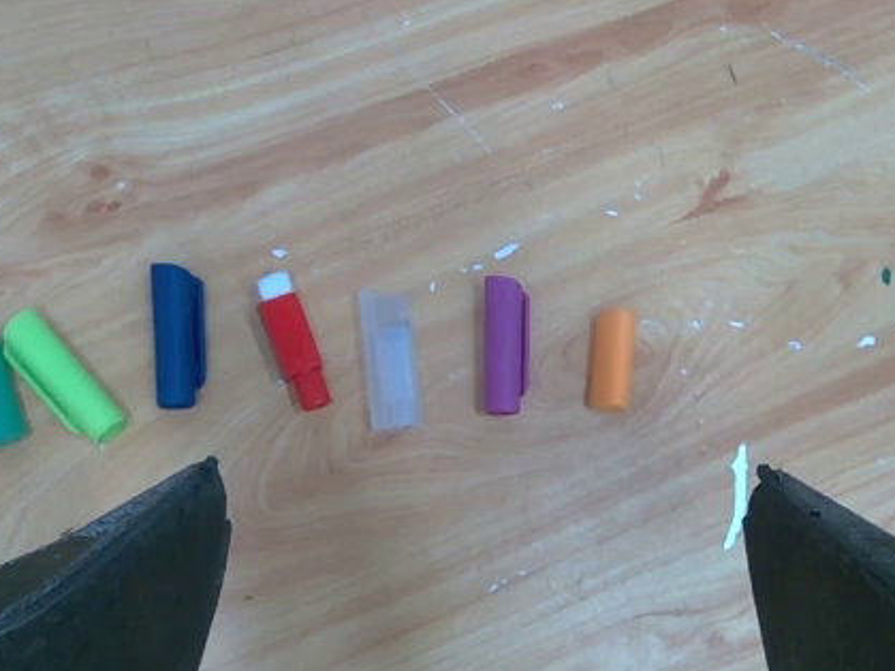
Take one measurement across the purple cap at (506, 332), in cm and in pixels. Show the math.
Physical span ≈ 4.1 cm
Opposite edges: (506, 278), (506, 413)
Span in pixels = 413 - 278 = 135 px
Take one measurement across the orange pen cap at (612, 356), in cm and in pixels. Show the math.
Physical span ≈ 3.2 cm
Opposite edges: (608, 411), (616, 309)
Span in pixels = √((616 - 608)² + (411 - 309)²) = 102 px
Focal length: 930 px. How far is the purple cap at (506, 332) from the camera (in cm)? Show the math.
Depth = focal length · physical span / span in pixels = 930 · 4.1 / 135 = 28.2 cm
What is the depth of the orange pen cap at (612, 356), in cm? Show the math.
Depth = focal length · physical span / span in pixels = 930 · 3.2 / 102 = 29.2 cm
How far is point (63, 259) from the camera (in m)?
0.27
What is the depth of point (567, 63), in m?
0.31
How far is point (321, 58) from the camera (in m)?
0.30
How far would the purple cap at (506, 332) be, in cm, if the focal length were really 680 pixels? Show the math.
Depth = focal length · physical span / span in pixels = 680 · 4.1 / 135 = 20.7 cm
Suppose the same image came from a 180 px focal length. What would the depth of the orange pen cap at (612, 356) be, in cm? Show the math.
Depth = focal length · physical span / span in pixels = 180 · 3.2 / 102 = 5.6 cm
